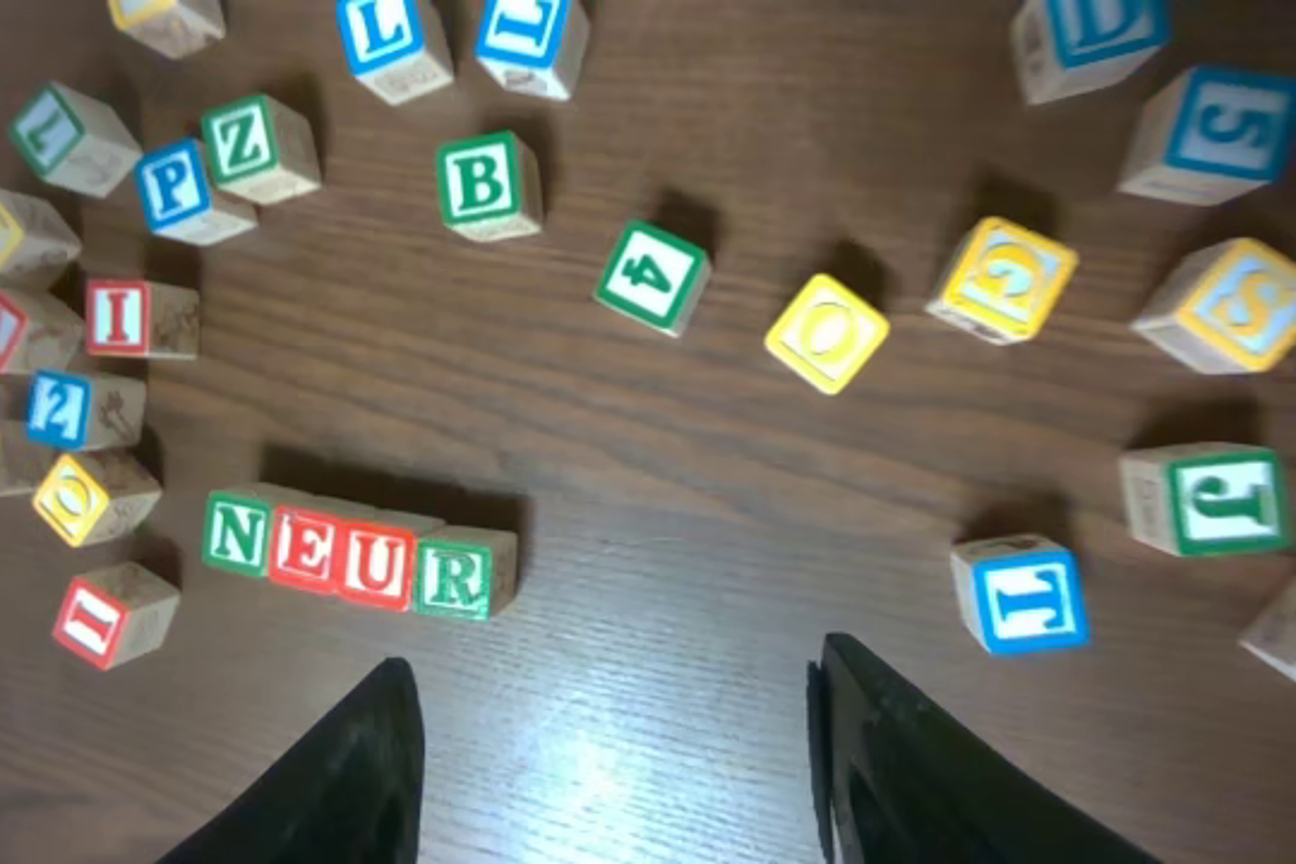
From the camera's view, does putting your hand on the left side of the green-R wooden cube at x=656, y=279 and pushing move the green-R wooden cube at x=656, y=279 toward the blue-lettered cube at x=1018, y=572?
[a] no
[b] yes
b

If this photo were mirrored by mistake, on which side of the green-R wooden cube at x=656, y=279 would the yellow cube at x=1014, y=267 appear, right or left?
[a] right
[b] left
b

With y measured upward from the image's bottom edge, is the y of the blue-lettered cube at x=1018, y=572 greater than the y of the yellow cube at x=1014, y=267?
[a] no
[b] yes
a

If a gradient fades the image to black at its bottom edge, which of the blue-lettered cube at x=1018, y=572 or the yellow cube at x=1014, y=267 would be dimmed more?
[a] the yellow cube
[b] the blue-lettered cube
b

